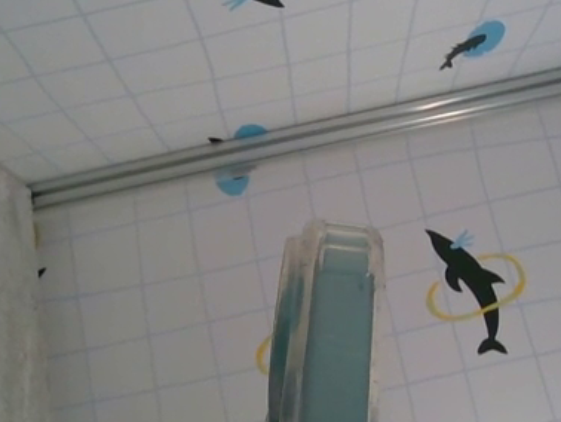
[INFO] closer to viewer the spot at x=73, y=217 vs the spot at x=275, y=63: the spot at x=275, y=63
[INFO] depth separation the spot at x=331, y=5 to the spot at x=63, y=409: 152 mm
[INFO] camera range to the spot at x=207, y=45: 632 mm
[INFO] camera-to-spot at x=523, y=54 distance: 766 mm
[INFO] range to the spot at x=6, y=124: 690 mm
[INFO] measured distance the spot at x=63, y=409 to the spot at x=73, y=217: 268 mm
